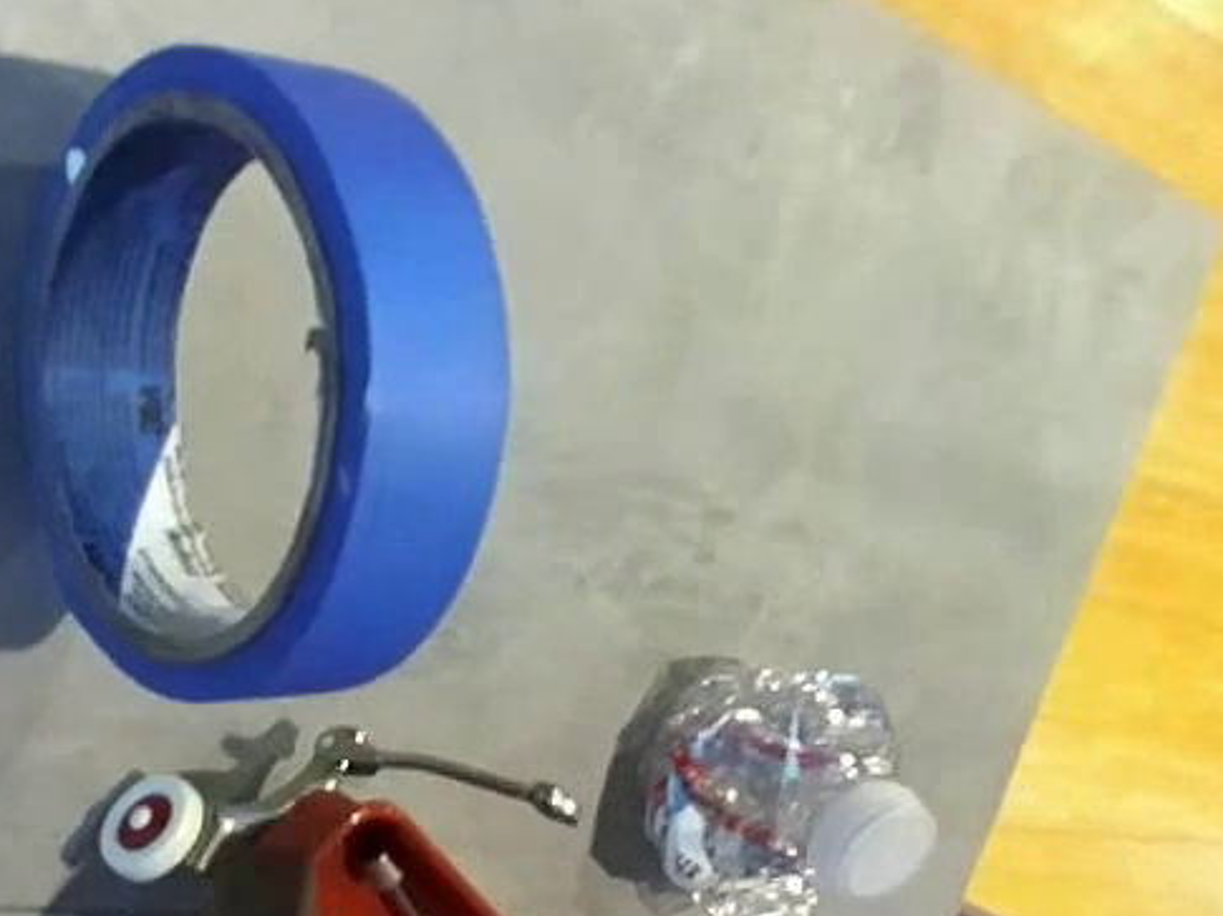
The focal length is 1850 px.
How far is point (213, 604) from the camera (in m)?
0.29
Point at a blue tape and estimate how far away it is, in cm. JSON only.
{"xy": [215, 112], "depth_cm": 24.9}
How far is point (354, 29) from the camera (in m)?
0.32
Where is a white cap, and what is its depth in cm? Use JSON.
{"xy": [876, 831], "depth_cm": 41.5}
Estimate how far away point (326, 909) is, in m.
0.36
